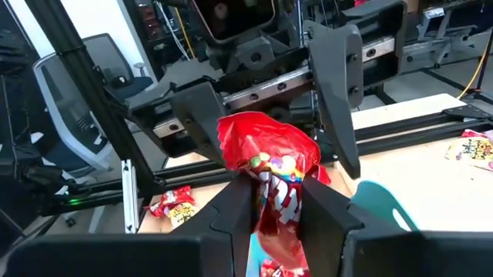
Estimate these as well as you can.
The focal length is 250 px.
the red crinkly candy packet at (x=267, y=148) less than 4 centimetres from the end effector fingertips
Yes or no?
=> Yes.
